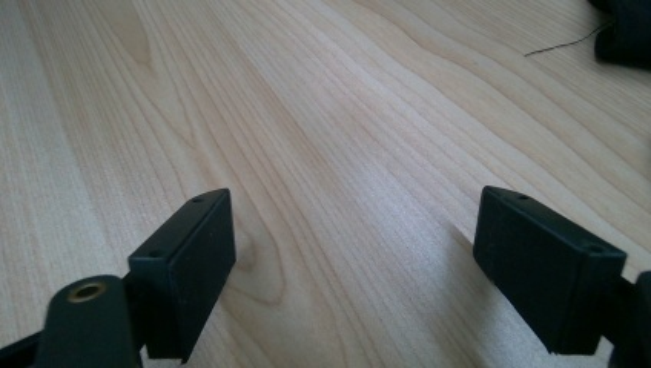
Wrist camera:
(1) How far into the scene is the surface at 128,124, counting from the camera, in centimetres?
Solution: Roughly 12.9 centimetres from the viewpoint.
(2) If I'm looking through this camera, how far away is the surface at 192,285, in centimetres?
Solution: It's 6.4 centimetres away.
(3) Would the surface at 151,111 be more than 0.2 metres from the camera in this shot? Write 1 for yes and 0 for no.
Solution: 0
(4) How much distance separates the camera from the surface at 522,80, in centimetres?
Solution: Maybe 14.0 centimetres.
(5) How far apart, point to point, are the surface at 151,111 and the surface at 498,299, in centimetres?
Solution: It's about 13.9 centimetres.
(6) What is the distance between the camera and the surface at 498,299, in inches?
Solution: Roughly 3.8 inches.
